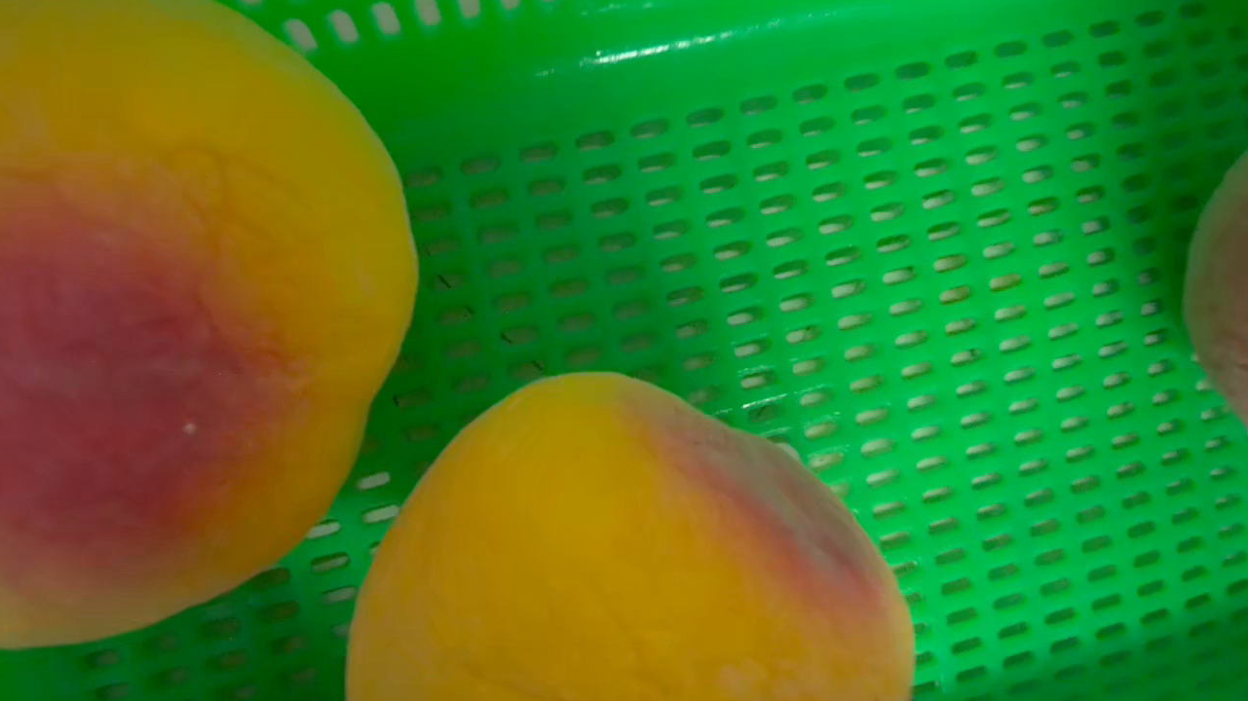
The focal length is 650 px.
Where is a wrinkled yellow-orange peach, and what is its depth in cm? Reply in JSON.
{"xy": [616, 595], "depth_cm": 6.7}
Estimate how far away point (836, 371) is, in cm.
14.0
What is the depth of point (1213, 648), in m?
0.15
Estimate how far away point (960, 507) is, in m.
0.14
